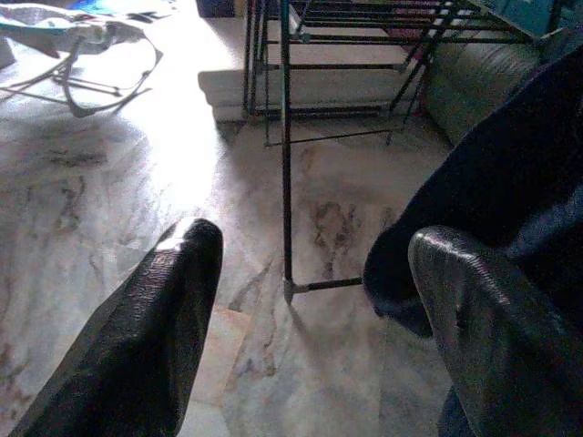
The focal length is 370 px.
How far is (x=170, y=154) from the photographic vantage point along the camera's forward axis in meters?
1.21

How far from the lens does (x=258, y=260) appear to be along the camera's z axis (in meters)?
0.93

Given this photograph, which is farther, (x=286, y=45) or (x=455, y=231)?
(x=286, y=45)

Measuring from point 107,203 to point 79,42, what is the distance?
610 mm

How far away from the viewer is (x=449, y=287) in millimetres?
80

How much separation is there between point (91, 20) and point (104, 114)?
0.31 m

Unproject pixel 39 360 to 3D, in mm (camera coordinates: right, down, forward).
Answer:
(-498, 276, 720)

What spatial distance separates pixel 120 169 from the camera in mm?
1132

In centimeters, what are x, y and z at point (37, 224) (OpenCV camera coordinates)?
(-66.7, 1.4, 95.7)

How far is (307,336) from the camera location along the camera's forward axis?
0.80 meters

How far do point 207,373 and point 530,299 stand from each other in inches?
29.79

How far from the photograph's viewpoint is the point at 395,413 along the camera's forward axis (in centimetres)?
70.3

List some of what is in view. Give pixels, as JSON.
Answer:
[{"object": "dark garment", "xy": [509, 164]}]

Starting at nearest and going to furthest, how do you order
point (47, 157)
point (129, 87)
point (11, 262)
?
point (11, 262) → point (47, 157) → point (129, 87)

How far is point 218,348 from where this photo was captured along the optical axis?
76.7 centimetres

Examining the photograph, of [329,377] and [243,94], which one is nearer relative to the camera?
[329,377]

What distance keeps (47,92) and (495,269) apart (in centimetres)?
174.6

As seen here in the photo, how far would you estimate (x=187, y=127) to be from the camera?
131.6 cm
